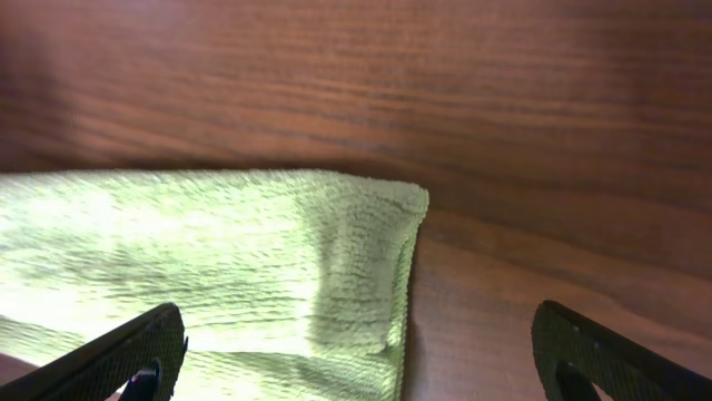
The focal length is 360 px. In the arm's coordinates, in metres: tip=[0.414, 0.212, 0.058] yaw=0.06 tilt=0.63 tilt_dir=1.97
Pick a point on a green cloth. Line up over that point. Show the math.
Green cloth: at (273, 250)
Going straight down, the gripper lands at: (383, 306)
Gap right in the picture ≈ -0.047 m
Gap up in the picture ≈ 0.023 m
Picture right, in the arm's axes = (cos(yaw), sin(yaw)) = (cos(0.06), sin(0.06)) = (0.998, 0.060)
Picture up, in the arm's axes = (-sin(yaw), cos(yaw)) = (-0.060, 0.998)
Move = gap right * picture right + gap up * picture up = -0.047 * (0.998, 0.060) + 0.023 * (-0.060, 0.998) = (-0.048, 0.020) m
New position = tip + move = (0.414, 0.212) + (-0.048, 0.020) = (0.366, 0.232) m
Length of the move = sqrt((-0.048)^2 + 0.020^2) = 0.052 m
Lined up before moving (within 0.02 m)? 0.052 >= 0.02, so no
